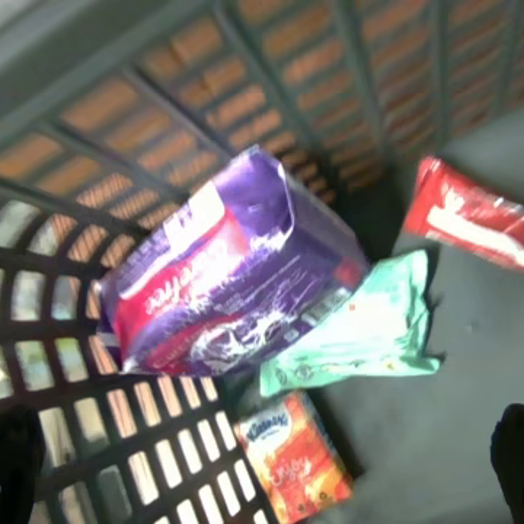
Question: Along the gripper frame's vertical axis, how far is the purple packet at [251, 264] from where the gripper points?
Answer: down: 2.5 centimeters

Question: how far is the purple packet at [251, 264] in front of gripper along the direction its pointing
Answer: about 12.6 centimeters

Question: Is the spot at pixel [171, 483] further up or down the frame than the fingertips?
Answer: down

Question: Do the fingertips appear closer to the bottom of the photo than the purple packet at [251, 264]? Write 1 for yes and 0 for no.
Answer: 1

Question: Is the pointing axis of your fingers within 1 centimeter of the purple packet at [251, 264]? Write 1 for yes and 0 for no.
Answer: 0

